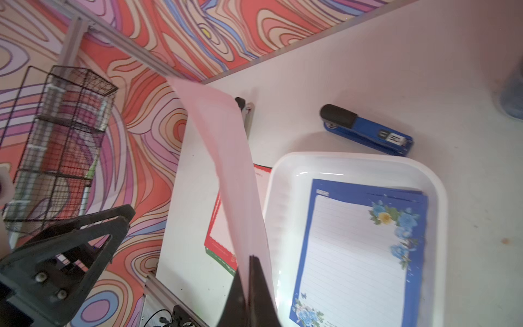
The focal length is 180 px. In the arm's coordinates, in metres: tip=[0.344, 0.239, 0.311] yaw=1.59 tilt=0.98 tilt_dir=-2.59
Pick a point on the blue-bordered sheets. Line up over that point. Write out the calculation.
Blue-bordered sheets: pixel (359, 248)
Going straight down, the gripper lands at: (354, 243)
Error right in the image ≈ 0.007 m
Error up in the image ≈ -0.007 m
Image right, in the arm's axes = (cos(yaw), sin(yaw)) = (cos(1.59), sin(1.59)) = (-0.019, 1.000)
Image up, in the arm's axes = (-sin(yaw), cos(yaw)) = (-1.000, -0.019)
Move = error right × image right + error up × image up = 0.007 × (-0.019, 1.000) + (-0.007) × (-1.000, -0.019) = (0.007, 0.007) m
Goal = tip + move = (0.344, 0.239) + (0.007, 0.007) = (0.351, 0.246) m
Length of the move = √(0.007² + 0.007²) = 0.010 m
Already lined up (within 0.02 m)? 0.010 < 0.02, so yes
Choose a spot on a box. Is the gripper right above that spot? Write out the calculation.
Box: pixel (436, 198)
Going straight down, the gripper lands at: (354, 243)
Error right in the image ≈ 0.111 m
Error up in the image ≈ 0.057 m
Image right, in the arm's axes = (cos(yaw), sin(yaw)) = (cos(1.59), sin(1.59)) = (-0.019, 1.000)
Image up, in the arm's axes = (-sin(yaw), cos(yaw)) = (-1.000, -0.019)
Move = error right × image right + error up × image up = 0.111 × (-0.019, 1.000) + 0.057 × (-1.000, -0.019) = (-0.059, 0.110) m
Goal = tip + move = (0.344, 0.239) + (-0.059, 0.110) = (0.285, 0.349) m
Length of the move = √((-0.059)² + 0.110²) = 0.125 m
Lined up (within 0.02 m)? 0.125 ≥ 0.02, so no
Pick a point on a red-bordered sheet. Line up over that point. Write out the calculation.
Red-bordered sheet: pixel (222, 232)
Going straight down, the gripper lands at: (354, 243)
Error right in the image ≈ -0.332 m
Error up in the image ≈ 0.015 m
Image right, in the arm's axes = (cos(yaw), sin(yaw)) = (cos(1.59), sin(1.59)) = (-0.019, 1.000)
Image up, in the arm's axes = (-sin(yaw), cos(yaw)) = (-1.000, -0.019)
Move = error right × image right + error up × image up = -0.332 × (-0.019, 1.000) + 0.015 × (-1.000, -0.019) = (-0.009, -0.332) m
Goal = tip + move = (0.344, 0.239) + (-0.009, -0.332) = (0.335, -0.093) m
Length of the move = √((-0.009)² + (-0.332)²) = 0.332 m
Already lined up (within 0.02 m)? 0.332 ≥ 0.02, so no
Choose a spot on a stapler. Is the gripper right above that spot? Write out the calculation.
Stapler: pixel (365, 130)
Going straight down, the gripper lands at: (354, 243)
Error right in the image ≈ 0.050 m
Error up in the image ≈ 0.173 m
Image right, in the arm's axes = (cos(yaw), sin(yaw)) = (cos(1.59), sin(1.59)) = (-0.019, 1.000)
Image up, in the arm's axes = (-sin(yaw), cos(yaw)) = (-1.000, -0.019)
Move = error right × image right + error up × image up = 0.050 × (-0.019, 1.000) + 0.173 × (-1.000, -0.019) = (-0.174, 0.047) m
Goal = tip + move = (0.344, 0.239) + (-0.174, 0.047) = (0.170, 0.286) m
Length of the move = √((-0.174)² + 0.047²) = 0.180 m
Lined up (within 0.02 m)? 0.180 ≥ 0.02, so no
